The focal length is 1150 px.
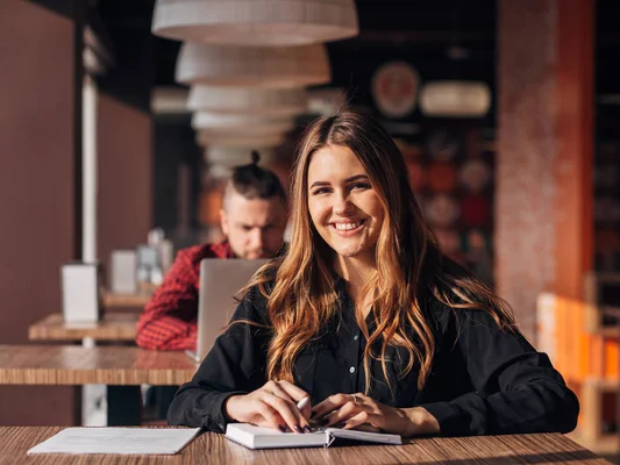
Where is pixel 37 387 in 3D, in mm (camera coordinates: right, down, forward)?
(-1287, 734, 5458)

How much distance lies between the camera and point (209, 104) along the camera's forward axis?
7.63m

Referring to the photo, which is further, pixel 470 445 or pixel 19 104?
pixel 19 104

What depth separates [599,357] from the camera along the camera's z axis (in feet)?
27.7

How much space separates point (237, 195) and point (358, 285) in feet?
5.28

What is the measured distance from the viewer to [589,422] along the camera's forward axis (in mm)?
8598

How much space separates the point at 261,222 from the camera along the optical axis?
4.26 m

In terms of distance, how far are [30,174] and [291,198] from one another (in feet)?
9.88

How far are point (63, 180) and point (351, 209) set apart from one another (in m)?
3.25

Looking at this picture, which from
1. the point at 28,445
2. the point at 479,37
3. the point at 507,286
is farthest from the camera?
the point at 479,37

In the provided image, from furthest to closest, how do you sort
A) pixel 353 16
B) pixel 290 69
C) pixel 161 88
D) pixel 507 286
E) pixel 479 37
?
pixel 161 88
pixel 479 37
pixel 507 286
pixel 290 69
pixel 353 16

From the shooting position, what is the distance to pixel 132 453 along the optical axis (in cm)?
218

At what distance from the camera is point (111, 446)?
2234 mm

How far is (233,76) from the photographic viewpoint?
5.34m

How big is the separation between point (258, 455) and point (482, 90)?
10330 mm

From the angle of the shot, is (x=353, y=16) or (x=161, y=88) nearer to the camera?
(x=353, y=16)

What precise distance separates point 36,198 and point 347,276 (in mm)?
3124

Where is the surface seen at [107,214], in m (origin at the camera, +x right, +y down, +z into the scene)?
(-1.91, -0.17, 10.87)

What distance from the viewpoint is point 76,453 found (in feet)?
7.15

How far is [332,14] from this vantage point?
3.69 meters

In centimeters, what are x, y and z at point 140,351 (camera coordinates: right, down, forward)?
(-60, 42, 409)

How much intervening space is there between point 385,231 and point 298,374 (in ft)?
1.27

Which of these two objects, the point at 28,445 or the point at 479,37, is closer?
the point at 28,445
